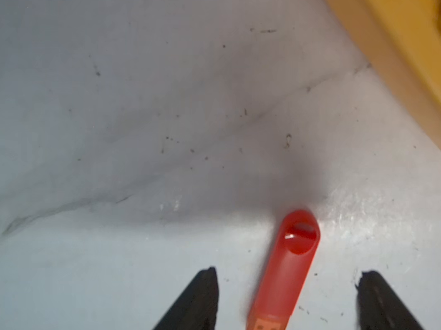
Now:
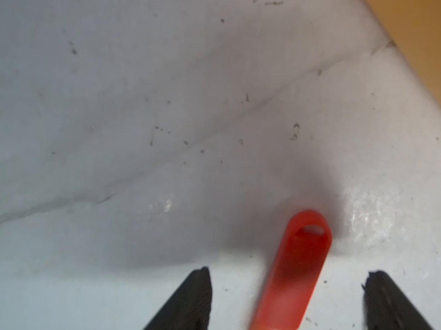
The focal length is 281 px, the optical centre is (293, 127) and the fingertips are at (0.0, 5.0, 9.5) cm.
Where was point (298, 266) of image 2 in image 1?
[291, 259]
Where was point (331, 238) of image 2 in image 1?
[320, 235]
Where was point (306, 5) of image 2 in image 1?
[296, 32]
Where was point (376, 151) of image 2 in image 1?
[360, 158]
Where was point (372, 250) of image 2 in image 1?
[358, 246]
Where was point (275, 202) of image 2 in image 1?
[270, 203]
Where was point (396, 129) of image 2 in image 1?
[377, 139]
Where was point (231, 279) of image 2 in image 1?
[232, 271]
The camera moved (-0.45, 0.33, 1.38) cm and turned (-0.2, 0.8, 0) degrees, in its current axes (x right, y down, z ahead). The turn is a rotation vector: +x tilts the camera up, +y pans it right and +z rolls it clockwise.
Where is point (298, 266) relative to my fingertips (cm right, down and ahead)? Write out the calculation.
Same point in image 1: (291, 259)
Lens distortion: small
With the camera's turn undone = (291, 259) rotated by (0.2, -0.8, 0) degrees = (287, 258)
Disparity in x = 287 − 298 = -11 px
Pixels from centre = 287 − 293 = -6 px
Depth = (focal length × move right − pixels from centre × move ahead) / disparity = (281 × (-0.45) − (-6) × 1.38) / (-11) = (-126.45 − (-8.28)) / (-11) = -118.17 / (-11) = 10.7 cm
Right of the camera ≈ 0.2 cm
Down from the camera ≈ 5.0 cm
Offset = (right, down, depth) − fingertips = (0.2, 5.0, 10.7) − (0.0, 5.0, 9.5) = (0.2, 0.0, 1.2) cm
Would the fingertips close on that exact spot? maybe
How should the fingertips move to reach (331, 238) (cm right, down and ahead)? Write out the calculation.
Same point in image 1: (320, 235)
Lens distortion: small
With the camera's turn undone = (320, 235) rotated by (0.2, -0.8, 0) degrees = (316, 234)
Disparity in x = 316 − 331 = -15 px
Pixels from centre = 316 − 293 = 23 px
Depth = (focal length × move right − pixels from centre × move ahead) / disparity = (281 × (-0.45) − 23 × 1.38) / (-15) = (-126.45 − 31.74) / (-15) = -158.19 / (-15) = 10.5 cm
Right of the camera ≈ 1.4 cm
Down from the camera ≈ 3.9 cm
Offset = (right, down, depth) − fingertips = (1.4, 3.9, 10.5) − (0.0, 5.0, 9.5) = (1.4, -1.1, 1.0) cm
Would the fingertips close on that exact spot? maybe
